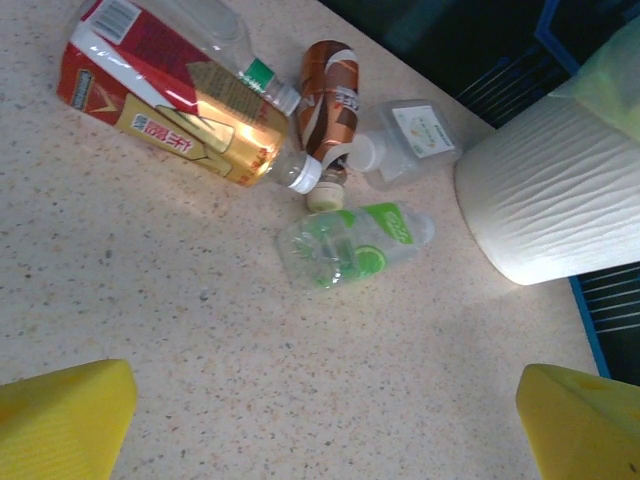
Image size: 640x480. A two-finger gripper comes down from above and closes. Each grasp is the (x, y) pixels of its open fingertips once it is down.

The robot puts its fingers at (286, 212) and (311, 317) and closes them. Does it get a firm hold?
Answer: No

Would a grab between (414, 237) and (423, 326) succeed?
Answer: No

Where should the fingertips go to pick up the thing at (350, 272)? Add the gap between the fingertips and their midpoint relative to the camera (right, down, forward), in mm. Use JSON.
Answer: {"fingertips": [[354, 204], [384, 284]], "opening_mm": 75, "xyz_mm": [43, 4, 340]}

